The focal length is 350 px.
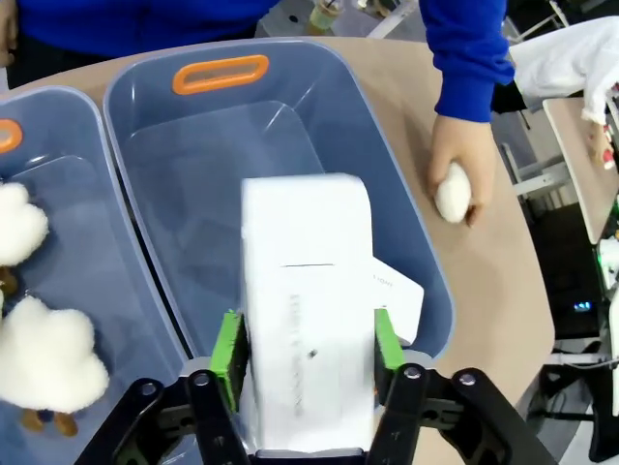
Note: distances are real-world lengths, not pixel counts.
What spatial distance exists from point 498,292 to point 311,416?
44.2 cm

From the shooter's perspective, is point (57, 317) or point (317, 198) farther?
point (57, 317)

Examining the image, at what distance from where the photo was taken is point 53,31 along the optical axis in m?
0.264

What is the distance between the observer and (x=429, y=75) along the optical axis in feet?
1.646

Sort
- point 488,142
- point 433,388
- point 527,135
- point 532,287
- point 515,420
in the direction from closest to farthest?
point 515,420
point 433,388
point 488,142
point 532,287
point 527,135

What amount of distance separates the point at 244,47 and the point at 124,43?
202mm

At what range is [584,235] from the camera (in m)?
1.174

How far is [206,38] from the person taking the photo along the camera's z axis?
36.6 cm

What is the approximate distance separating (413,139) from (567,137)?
1.266m

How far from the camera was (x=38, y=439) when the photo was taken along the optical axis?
177 mm

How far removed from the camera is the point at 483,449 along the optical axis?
79mm

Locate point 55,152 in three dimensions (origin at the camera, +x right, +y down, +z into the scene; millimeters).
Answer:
(-201, -68, 222)

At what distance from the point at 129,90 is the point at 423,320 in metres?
0.295

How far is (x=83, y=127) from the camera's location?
201 millimetres

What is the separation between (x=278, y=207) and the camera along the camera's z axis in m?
0.120

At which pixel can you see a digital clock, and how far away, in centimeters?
(308, 310), 11.8 centimeters

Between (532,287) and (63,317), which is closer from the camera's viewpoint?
(63,317)

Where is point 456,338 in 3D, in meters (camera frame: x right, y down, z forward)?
(0.183, 0.125, 0.400)
